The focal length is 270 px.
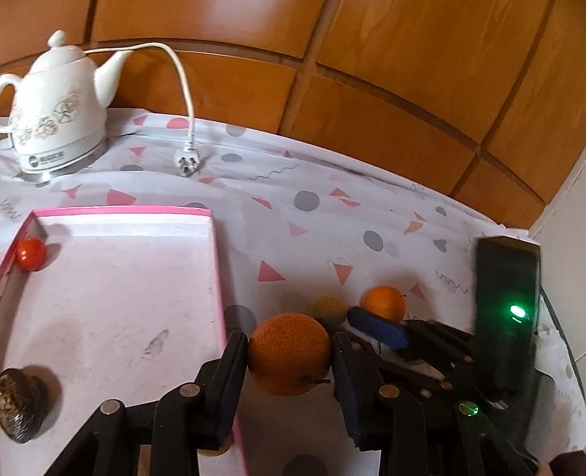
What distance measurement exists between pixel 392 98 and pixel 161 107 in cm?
38.8

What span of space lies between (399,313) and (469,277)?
0.239m

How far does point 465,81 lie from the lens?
35.7 cm

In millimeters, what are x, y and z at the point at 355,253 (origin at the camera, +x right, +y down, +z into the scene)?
(73, 17, 311)

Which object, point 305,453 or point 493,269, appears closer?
point 493,269

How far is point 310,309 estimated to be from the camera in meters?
0.229

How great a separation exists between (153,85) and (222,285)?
14.44 inches

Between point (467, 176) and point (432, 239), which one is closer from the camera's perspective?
point (432, 239)

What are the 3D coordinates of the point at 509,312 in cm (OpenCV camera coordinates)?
(7.7, 2.4, 7.1)

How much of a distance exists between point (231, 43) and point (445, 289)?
0.474m

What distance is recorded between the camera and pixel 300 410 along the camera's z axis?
0.512 ft

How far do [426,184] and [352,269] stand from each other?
342 mm

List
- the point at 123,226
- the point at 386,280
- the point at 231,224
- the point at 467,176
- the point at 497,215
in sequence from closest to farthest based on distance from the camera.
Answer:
the point at 123,226 < the point at 231,224 < the point at 386,280 < the point at 467,176 < the point at 497,215

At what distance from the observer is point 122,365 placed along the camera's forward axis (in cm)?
13.7

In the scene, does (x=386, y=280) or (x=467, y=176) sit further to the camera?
(x=467, y=176)

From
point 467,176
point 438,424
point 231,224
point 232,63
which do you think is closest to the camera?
point 438,424

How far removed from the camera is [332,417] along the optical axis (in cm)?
15.8

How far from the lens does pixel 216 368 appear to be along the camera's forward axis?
0.089 meters

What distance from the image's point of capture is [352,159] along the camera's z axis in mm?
450

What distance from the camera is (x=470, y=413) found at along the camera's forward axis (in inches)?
2.29

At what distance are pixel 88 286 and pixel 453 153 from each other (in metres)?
0.607

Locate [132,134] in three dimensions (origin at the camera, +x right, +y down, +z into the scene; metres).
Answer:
(-0.255, -0.173, 0.361)

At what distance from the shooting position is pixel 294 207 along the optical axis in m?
0.327
